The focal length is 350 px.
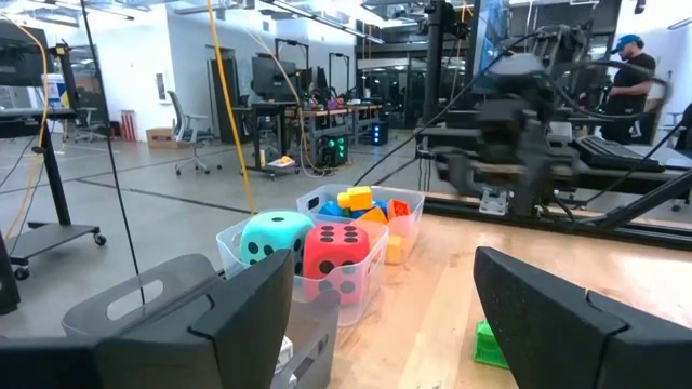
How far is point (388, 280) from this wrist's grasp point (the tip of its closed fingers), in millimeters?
403

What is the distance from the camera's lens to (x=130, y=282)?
1.113 feet

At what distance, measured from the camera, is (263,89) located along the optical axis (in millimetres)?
4118

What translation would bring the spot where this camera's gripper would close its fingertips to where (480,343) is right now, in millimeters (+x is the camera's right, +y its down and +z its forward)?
(123, 128, 242)

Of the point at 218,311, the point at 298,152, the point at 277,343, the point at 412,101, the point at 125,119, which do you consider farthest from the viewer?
the point at 125,119

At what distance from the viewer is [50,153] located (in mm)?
2151

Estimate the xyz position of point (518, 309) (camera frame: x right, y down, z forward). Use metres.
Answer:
(0.040, 0.026, 0.082)

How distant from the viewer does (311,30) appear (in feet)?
17.553

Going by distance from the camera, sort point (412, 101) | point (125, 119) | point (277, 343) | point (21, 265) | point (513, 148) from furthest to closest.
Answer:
point (125, 119)
point (412, 101)
point (21, 265)
point (513, 148)
point (277, 343)

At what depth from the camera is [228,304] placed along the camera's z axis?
0.227 feet

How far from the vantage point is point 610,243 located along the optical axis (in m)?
0.615

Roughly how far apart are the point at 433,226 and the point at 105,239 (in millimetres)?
2675

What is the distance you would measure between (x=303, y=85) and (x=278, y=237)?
13.897ft

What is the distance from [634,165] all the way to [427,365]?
0.870 meters

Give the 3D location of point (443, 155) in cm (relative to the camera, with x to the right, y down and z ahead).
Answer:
(13.7, -6.2, 50.7)

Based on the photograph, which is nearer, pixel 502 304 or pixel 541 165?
pixel 502 304

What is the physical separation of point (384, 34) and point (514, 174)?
5.248 meters

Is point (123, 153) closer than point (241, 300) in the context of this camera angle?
No

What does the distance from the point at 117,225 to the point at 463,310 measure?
3.107 metres

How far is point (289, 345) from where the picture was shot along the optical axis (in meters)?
0.294

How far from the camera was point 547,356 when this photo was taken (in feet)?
0.239

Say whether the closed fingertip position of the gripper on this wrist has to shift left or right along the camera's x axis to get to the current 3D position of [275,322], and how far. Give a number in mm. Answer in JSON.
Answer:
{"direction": "left", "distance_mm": 29}

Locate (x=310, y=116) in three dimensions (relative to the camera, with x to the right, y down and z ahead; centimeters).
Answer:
(-47.4, -102.1, 436.4)

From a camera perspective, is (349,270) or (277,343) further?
(349,270)

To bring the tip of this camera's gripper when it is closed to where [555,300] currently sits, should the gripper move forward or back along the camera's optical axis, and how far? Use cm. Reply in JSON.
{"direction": "back", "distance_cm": 4.0}

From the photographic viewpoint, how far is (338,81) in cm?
543.4

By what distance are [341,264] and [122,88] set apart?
6.756m
